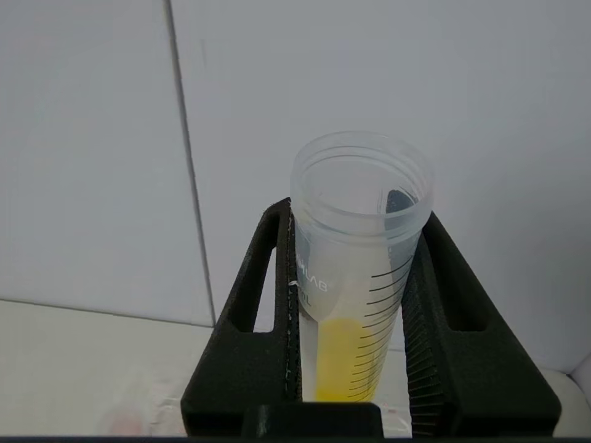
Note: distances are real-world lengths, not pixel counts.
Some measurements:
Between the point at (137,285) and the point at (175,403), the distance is 12.5 cm.
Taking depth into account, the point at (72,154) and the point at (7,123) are 4.8 cm apart.
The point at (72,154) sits 32.1 cm from the camera.
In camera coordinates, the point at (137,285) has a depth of 42.4 cm.
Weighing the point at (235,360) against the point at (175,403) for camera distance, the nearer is the point at (235,360).
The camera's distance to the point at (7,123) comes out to 30.8 cm.
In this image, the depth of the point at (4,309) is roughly 45.9 cm.
